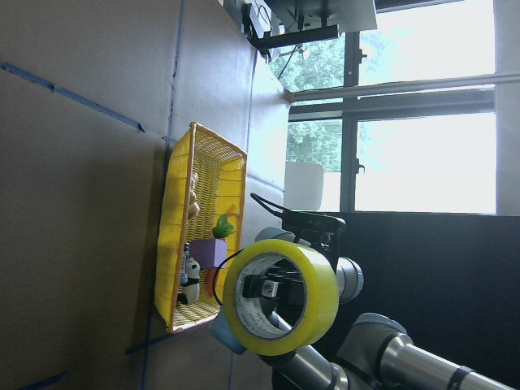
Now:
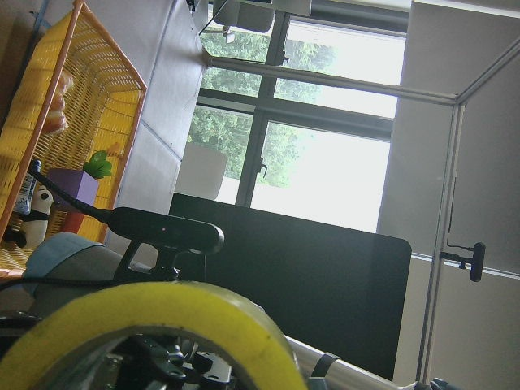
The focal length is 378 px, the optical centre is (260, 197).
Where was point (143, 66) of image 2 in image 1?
[240, 132]
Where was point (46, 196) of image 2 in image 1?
[195, 266]
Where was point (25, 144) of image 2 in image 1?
[177, 235]
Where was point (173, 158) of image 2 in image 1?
[276, 192]
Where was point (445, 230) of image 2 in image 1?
out of view
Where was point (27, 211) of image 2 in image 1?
[186, 281]
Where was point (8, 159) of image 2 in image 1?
[169, 248]
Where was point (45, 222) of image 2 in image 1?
[197, 284]
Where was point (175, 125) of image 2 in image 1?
[272, 164]
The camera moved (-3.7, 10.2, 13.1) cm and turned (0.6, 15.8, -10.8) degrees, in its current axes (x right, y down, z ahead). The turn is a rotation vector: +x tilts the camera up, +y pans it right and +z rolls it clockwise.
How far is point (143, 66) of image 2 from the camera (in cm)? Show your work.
In image 1: (240, 132)
Lens distortion: small
With the camera's turn undone = (240, 132) rotated by (-0.6, -15.8, 10.8) degrees = (145, 120)
Parallax in y = 120 - 66 = 54 px
Pixels from centre = 120 - 197 = -77 px
Depth = (focal length × move down - pixels from centre × move ahead) / parallax = (378 × 10.2 - (-77) × 13.1) / 54 = (3855.6 - (-1008.7)) / 54 = 4864.3 / 54 = 90.1 cm
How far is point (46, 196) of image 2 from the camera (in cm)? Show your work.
In image 1: (195, 266)
Lens distortion: small
With the camera's turn undone = (195, 266) rotated by (-0.6, -15.8, 10.8) degrees = (66, 252)
Parallax in y = 252 - 196 = 56 px
Pixels from centre = 252 - 197 = 55 px
Depth = (focal length × move down - pixels from centre × move ahead) / parallax = (378 × 10.2 - 55 × 13.1) / 56 = (3855.6 - 720.5) / 56 = 3135.1 / 56 = 56.0 cm
